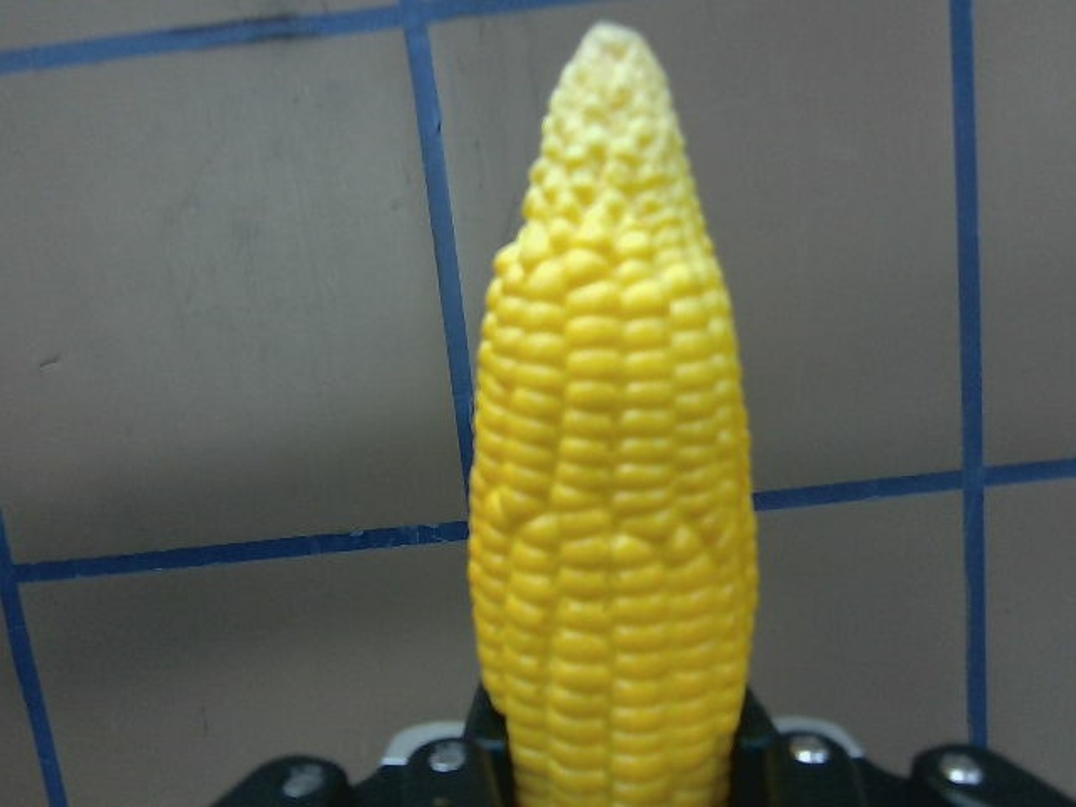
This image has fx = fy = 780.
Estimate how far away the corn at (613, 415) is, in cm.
11.0
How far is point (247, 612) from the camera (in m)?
0.388
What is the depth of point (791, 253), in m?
0.355
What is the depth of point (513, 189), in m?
0.353
